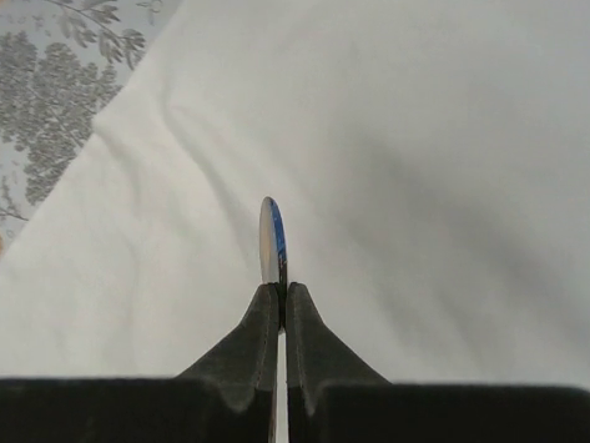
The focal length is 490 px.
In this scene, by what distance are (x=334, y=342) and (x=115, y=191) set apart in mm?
232

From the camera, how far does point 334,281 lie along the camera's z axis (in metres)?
0.238

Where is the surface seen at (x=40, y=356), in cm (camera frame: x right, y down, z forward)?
(-16.7, 8.9, 31.6)

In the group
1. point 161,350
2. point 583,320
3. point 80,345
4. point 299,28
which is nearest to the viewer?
point 583,320

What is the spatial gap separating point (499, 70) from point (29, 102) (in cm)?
29.5

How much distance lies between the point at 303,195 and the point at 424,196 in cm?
5.9

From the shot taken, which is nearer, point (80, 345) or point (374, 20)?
point (374, 20)

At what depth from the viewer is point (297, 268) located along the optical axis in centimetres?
24.6

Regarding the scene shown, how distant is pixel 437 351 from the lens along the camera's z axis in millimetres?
219

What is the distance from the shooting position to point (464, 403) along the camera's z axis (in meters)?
0.033

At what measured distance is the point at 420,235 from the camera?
224mm

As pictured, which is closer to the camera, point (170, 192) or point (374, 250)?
point (374, 250)

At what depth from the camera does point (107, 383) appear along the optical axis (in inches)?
1.35

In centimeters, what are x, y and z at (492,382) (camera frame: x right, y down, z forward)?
(8.5, 7.0, 21.0)

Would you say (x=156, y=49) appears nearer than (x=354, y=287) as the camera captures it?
No

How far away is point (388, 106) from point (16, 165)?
257mm

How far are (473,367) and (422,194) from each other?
0.080m

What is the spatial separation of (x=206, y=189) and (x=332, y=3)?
0.378 ft

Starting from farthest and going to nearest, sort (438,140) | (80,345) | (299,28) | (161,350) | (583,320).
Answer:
(80,345) → (161,350) → (299,28) → (438,140) → (583,320)

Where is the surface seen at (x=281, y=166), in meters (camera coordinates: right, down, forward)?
(-0.007, -0.028, 0.253)

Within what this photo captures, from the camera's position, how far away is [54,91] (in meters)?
0.322

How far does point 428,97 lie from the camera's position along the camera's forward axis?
0.741ft

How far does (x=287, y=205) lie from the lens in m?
0.250
